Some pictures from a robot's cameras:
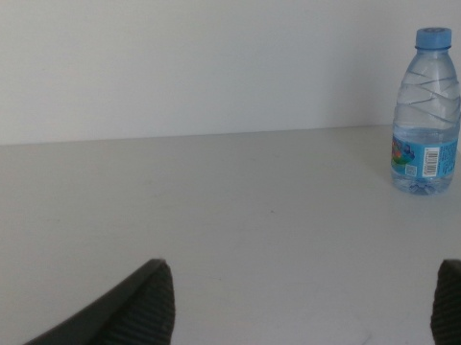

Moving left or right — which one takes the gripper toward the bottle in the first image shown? Right
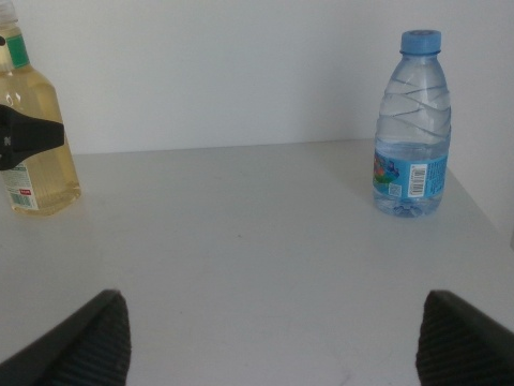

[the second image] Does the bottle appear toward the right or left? Right
